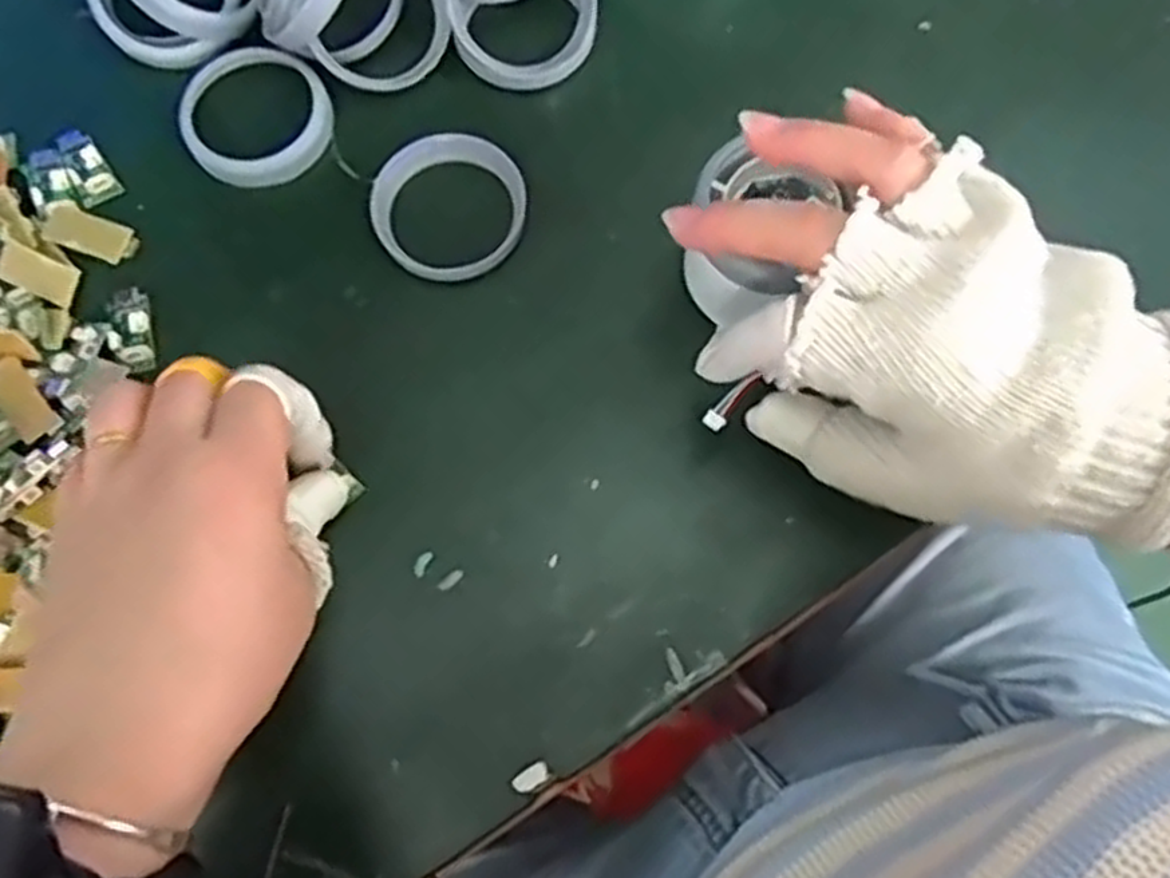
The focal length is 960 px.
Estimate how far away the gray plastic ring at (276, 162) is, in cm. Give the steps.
Edge pixels: (177, 117), (334, 117)
Physical size ~ 6.4 cm
Apparent size = 334 - 177 = 157 px
Distance = focal length * physical size / apparent size = 960 * 6.4 / 157 = 39.1 cm
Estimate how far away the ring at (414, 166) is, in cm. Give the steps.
Edge pixels: (369, 205), (527, 205)
Physical size ~ 6.2 cm
Apparent size = 527 - 369 = 158 px
Distance = focal length * physical size / apparent size = 960 * 6.2 / 158 = 37.7 cm
